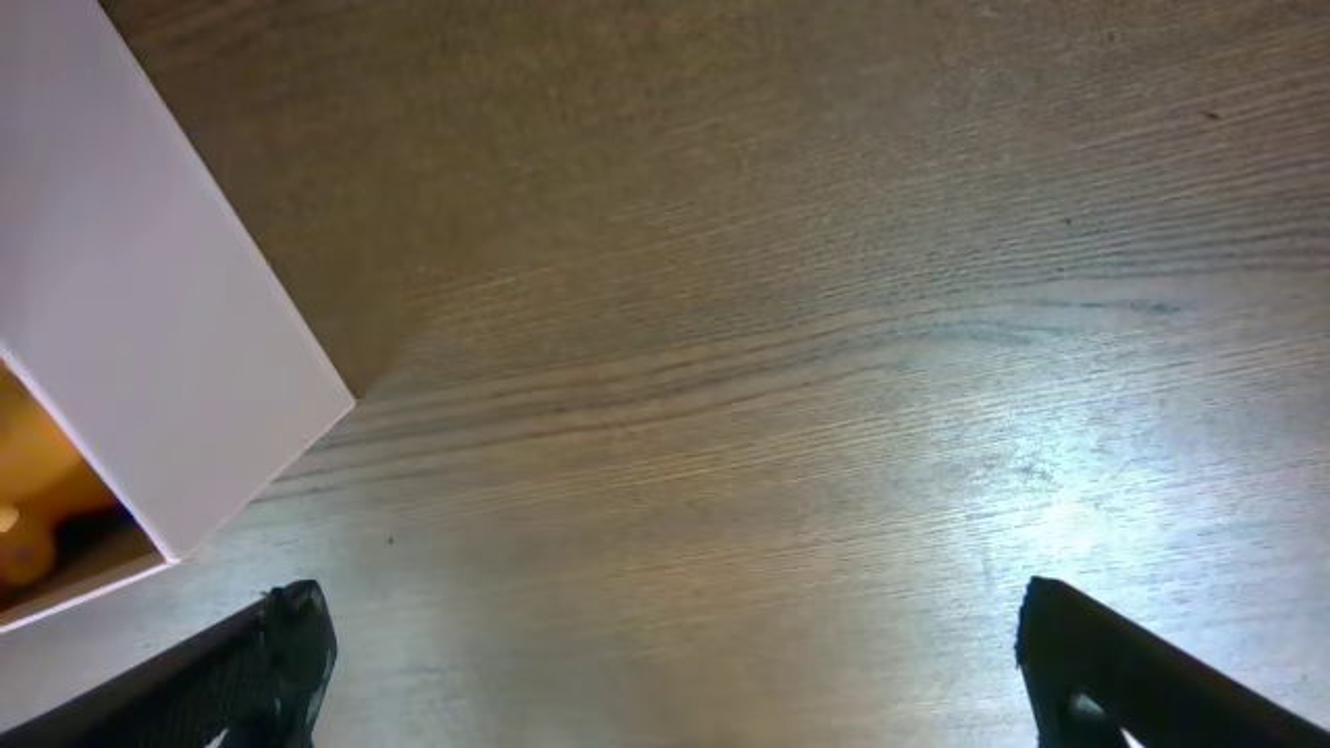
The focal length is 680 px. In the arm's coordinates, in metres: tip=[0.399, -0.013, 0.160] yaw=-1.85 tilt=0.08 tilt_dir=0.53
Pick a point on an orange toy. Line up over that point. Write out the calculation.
Orange toy: pixel (52, 489)
Where the gripper would land: (689, 301)
Error right in the image ≈ -0.225 m
Error up in the image ≈ -0.059 m
Image right, in the arm's axes = (cos(yaw), sin(yaw)) = (cos(-1.85), sin(-1.85)) = (-0.276, -0.961)
Image up, in the arm's axes = (-sin(yaw), cos(yaw)) = (0.961, -0.276)
Move = error right · image right + error up · image up = -0.225 · (-0.276, -0.961) + (-0.059) · (0.961, -0.276) = (0.005, 0.233) m
Goal = tip + move = (0.399, -0.013) + (0.005, 0.233) = (0.404, 0.220) m
Length of the move = √(0.005² + 0.233²) = 0.233 m
Lined up before the move (within 0.02 m)? 0.233 ≥ 0.02, so no
